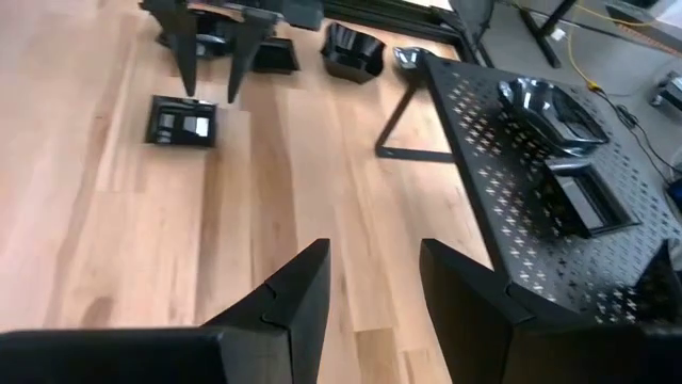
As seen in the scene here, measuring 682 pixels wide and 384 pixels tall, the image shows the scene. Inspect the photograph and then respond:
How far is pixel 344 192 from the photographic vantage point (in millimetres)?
381

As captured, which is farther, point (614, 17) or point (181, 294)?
point (614, 17)

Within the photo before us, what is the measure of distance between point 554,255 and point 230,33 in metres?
0.418

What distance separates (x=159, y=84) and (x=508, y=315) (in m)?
0.416

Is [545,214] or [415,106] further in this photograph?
[415,106]

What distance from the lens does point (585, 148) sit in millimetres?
294

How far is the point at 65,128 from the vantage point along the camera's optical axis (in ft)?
1.039

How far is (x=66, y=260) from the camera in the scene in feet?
0.861

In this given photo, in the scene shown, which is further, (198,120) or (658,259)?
(198,120)

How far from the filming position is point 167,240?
0.294 metres

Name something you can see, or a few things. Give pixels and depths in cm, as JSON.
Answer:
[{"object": "black perforated stand", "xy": [512, 192], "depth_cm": 26.2}]

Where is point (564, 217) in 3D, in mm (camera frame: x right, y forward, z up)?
(161, 256, -19)

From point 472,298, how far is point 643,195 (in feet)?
1.170

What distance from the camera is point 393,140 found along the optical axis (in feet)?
1.470

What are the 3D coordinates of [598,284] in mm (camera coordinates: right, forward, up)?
(176, 242, -65)

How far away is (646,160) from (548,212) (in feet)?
8.946

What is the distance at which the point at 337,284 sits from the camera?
0.323 m

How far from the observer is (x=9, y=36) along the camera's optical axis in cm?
34.7
